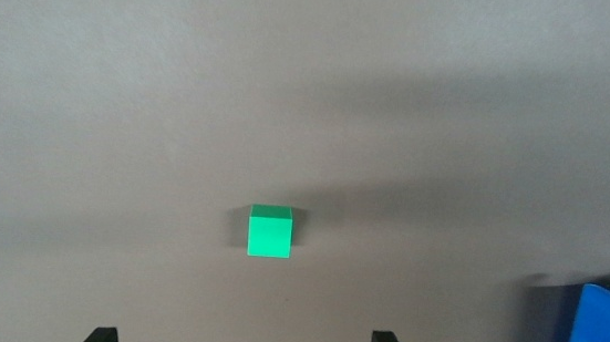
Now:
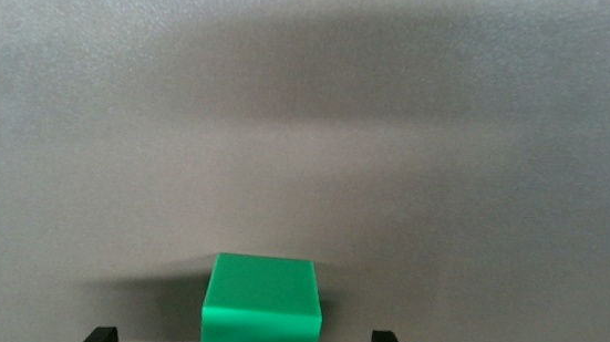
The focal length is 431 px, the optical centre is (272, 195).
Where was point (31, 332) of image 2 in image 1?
[181, 248]
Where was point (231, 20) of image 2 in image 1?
[264, 126]
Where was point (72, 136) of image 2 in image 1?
[205, 167]
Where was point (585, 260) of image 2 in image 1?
[401, 210]
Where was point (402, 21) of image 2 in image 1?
[323, 125]
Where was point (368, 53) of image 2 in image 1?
[312, 136]
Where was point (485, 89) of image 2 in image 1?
[354, 147]
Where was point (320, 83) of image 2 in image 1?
[296, 146]
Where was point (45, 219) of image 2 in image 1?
[192, 200]
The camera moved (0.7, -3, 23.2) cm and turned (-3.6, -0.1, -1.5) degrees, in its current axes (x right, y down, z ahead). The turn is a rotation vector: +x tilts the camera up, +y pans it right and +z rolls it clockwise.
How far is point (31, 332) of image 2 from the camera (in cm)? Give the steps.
In image 1: (181, 248)
Lens distortion: small
Without the rotation = (181, 248) rotated by (3.6, 0.1, 1.5) degrees = (181, 218)
Disparity in x = 181 - 31 = 150 px
Pixels from centre = 181 - 272 = -91 px
Depth = (focal length · move right - pixels from centre · move ahead) / disparity = (431 · 0.7 - (-91) · 23.2) / 150 = (301.7 - (-2111.2)) / 150 = 2412.9 / 150 = 16.1 cm
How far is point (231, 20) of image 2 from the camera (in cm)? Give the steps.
In image 1: (264, 126)
Lens distortion: small
Without the rotation = (264, 126) rotated by (3.6, 0.1, 1.5) degrees = (267, 98)
Disparity in y = 98 - 20 = 78 px
Pixels from centre = 98 - 195 = -97 px
Depth = (focal length · move down - pixels from centre · move ahead) / disparity = (431 · (-3) - (-97) · 23.2) / 78 = (-1293 - (-2250.4)) / 78 = 957.4 / 78 = 12.3 cm
